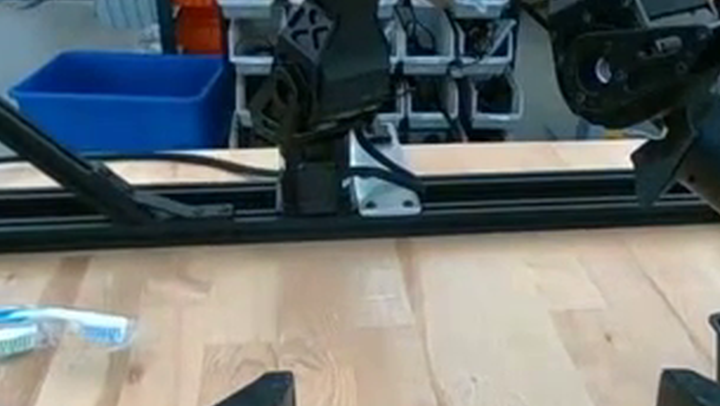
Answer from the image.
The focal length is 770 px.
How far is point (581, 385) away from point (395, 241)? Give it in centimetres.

20.8 centimetres.

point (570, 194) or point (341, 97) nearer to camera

Point (341, 97).

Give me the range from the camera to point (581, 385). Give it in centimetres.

46.1 centimetres.

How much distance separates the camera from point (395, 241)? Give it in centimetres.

61.8 centimetres.

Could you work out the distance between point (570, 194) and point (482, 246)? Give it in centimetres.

11.0 centimetres.

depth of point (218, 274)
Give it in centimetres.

57.1 centimetres.

